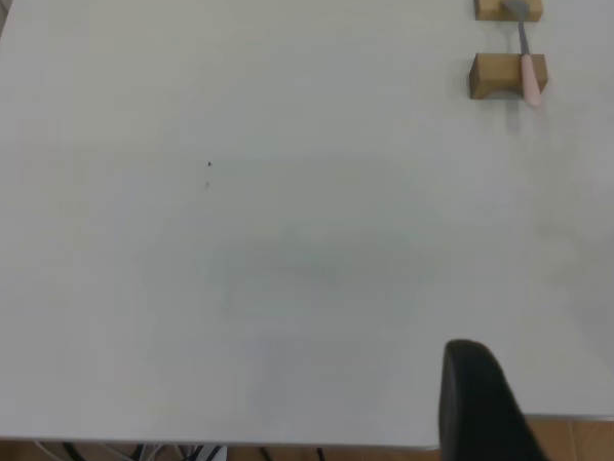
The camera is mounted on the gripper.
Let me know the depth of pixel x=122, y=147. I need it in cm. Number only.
57.8
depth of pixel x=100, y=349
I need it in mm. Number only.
490
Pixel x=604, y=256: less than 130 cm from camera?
yes
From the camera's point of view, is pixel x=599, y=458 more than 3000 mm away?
no
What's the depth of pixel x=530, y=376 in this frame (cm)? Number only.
47.0
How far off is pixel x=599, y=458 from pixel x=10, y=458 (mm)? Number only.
1230
